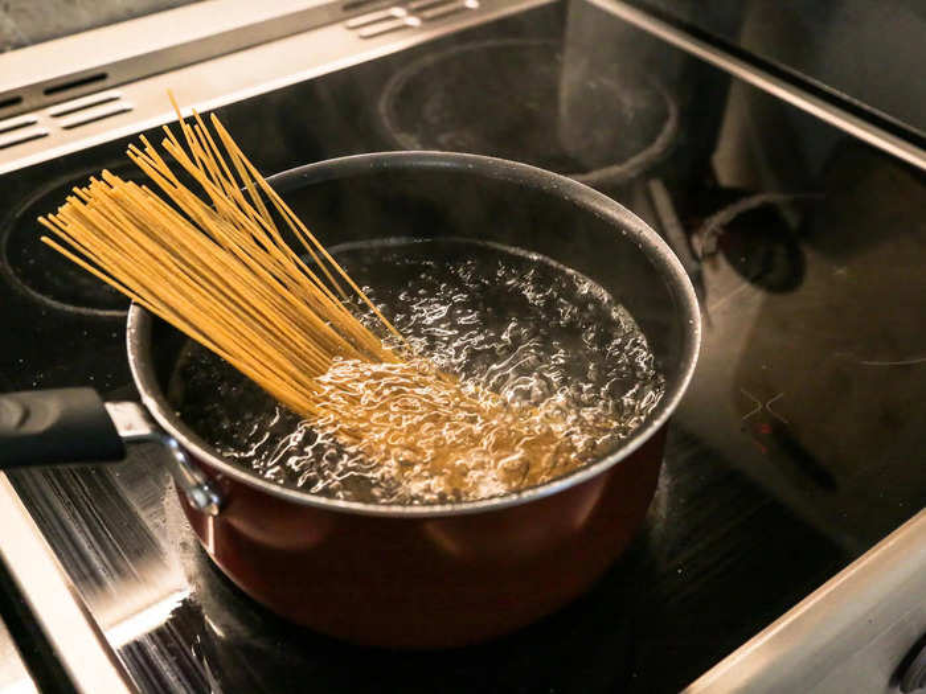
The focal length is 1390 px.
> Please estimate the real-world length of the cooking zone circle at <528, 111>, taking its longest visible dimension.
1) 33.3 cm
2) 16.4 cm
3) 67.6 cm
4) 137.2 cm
2
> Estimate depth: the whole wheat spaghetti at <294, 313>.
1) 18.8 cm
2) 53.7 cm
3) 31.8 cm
2
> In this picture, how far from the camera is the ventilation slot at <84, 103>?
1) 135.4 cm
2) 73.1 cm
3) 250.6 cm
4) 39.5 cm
2
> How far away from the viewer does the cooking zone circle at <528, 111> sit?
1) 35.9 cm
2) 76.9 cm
2
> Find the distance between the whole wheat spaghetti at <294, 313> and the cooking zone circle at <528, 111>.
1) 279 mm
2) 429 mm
1
